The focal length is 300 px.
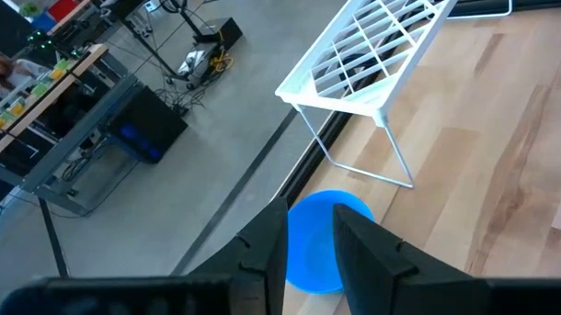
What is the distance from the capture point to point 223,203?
5.901ft

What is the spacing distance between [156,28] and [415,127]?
14.770 ft

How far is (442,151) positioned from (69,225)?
318.1 centimetres

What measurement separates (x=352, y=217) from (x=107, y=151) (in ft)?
11.973

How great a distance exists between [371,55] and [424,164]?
0.509 feet

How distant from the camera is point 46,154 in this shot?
2324 millimetres

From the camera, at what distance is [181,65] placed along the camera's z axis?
3.345 meters

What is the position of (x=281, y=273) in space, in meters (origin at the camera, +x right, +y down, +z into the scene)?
(0.000, 0.036, 0.090)

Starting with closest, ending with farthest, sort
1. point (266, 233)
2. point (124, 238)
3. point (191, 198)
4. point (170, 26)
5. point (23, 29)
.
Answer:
point (266, 233) < point (191, 198) < point (124, 238) < point (23, 29) < point (170, 26)

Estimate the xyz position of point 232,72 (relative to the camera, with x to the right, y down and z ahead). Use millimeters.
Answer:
(-459, -814, 2855)

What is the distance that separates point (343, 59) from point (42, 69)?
117.33 inches

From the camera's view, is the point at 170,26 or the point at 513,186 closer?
the point at 513,186

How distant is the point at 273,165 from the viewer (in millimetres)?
1760

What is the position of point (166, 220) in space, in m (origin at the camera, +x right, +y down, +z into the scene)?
(-0.768, 0.426, 1.991)

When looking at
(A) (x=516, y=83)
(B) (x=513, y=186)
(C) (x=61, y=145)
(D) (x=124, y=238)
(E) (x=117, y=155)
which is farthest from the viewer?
(E) (x=117, y=155)

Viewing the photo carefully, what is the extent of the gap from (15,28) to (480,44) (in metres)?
4.570

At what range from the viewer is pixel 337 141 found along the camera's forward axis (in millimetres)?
464

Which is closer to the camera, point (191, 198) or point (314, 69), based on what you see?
point (314, 69)

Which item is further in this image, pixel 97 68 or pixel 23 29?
pixel 23 29

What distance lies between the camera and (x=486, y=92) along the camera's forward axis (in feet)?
1.254

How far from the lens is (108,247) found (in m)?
2.150

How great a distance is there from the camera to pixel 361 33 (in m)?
0.339

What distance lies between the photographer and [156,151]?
2.505 meters
